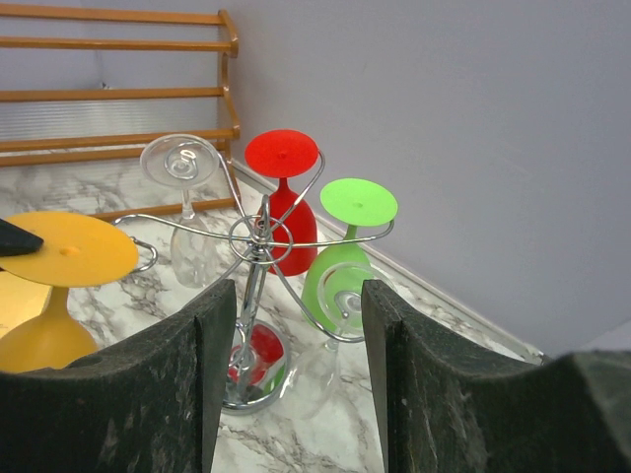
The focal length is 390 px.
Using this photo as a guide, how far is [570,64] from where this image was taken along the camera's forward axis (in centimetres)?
44.0

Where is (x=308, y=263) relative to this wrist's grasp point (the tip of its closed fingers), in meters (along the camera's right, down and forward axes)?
(-0.005, 0.014, 0.354)

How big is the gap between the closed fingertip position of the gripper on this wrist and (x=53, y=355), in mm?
190

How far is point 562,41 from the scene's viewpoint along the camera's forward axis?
432 millimetres

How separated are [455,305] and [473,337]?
66 mm

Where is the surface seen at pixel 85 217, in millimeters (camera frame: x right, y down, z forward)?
(-149, -14, 247)

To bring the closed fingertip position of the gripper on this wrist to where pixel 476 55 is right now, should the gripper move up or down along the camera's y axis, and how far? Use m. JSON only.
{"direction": "up", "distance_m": 0.250}

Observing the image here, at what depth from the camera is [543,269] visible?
0.618 m

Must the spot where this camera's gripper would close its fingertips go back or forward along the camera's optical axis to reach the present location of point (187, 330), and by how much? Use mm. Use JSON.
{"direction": "back", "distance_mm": 55}

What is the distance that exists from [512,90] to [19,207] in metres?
0.813

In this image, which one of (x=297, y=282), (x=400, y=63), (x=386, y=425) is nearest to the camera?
(x=386, y=425)

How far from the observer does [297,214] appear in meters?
0.452

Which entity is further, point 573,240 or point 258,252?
point 573,240

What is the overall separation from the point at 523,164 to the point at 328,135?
0.318 meters

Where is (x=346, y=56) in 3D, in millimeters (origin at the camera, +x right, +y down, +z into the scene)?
(44, -275, 585)

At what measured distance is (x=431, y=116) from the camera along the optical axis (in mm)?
569

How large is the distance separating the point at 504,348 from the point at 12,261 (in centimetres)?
74.4

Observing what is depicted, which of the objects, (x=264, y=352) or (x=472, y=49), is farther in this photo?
(x=264, y=352)

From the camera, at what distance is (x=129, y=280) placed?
0.643 m

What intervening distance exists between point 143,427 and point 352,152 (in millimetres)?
652

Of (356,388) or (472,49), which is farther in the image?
(356,388)

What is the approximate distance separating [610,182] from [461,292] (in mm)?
322

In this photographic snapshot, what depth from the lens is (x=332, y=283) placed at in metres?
0.318

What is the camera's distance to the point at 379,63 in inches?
22.17

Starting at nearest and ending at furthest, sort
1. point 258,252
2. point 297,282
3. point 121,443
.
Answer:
point 121,443, point 258,252, point 297,282

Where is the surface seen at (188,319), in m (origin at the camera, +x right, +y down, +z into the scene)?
(-0.033, 0.021, 0.101)

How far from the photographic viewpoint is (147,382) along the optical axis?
68 millimetres
